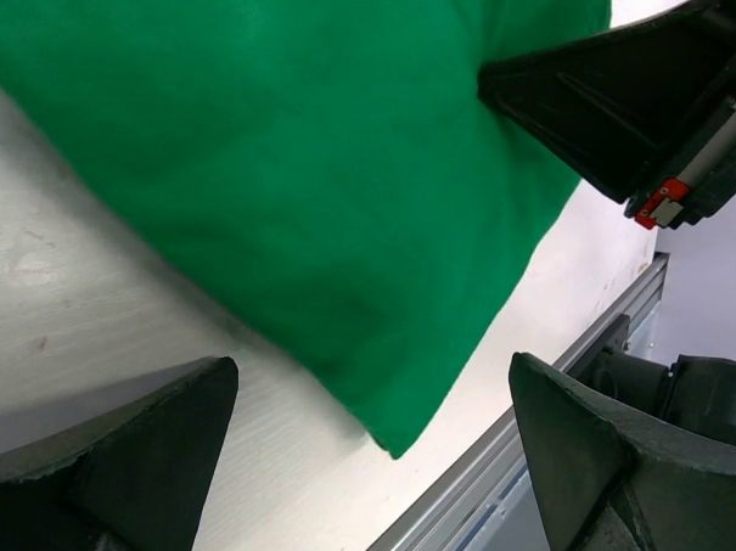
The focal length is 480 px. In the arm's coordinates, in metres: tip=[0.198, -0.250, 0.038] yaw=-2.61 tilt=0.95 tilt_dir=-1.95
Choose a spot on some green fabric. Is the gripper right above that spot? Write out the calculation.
Green fabric: pixel (296, 140)
Spot straight below the gripper: (319, 339)
Gap right in the image ≈ -0.005 m
Gap up in the image ≈ 0.067 m
Image right, in the arm's axes = (cos(yaw), sin(yaw)) = (cos(-2.61), sin(-2.61)) = (-0.862, -0.507)
Image up, in the arm's axes = (-sin(yaw), cos(yaw)) = (0.507, -0.862)
Move = gap right × image right + gap up × image up = -0.005 × (-0.862, -0.507) + 0.067 × (0.507, -0.862) = (0.038, -0.055) m
New position = tip + move = (0.198, -0.250) + (0.038, -0.055) = (0.236, -0.305) m
Length of the move = √(0.038² + (-0.055)²) = 0.067 m
Lined up (within 0.02 m)? 0.067 ≥ 0.02, so no
